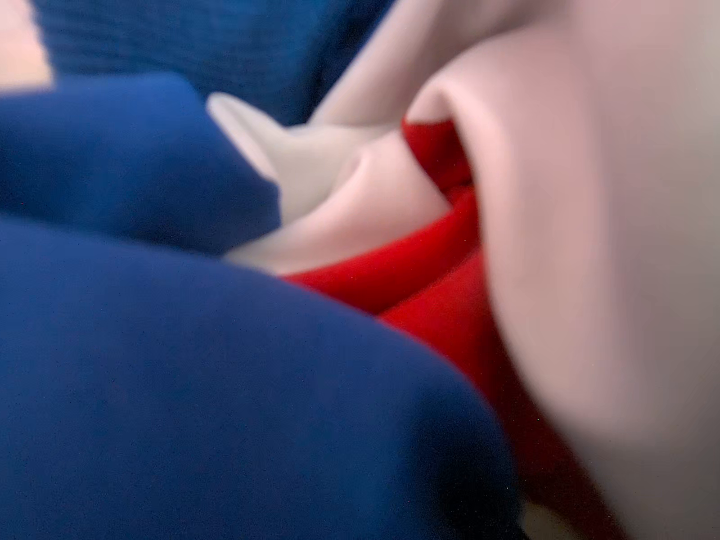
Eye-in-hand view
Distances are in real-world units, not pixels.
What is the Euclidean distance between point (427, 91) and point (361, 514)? 78 mm
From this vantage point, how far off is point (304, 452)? 52 mm
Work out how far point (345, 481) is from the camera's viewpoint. 53 mm
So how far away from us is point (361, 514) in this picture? 53 mm
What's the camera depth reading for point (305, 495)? 50 mm
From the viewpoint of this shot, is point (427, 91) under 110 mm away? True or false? true
